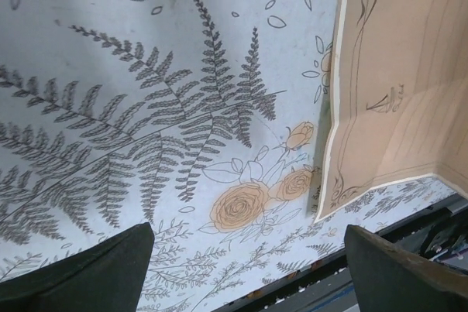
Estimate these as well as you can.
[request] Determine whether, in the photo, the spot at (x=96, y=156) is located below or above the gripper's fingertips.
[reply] above
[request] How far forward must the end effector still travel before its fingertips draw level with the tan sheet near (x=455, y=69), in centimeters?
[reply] 12.4
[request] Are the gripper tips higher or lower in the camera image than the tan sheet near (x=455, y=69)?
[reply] lower
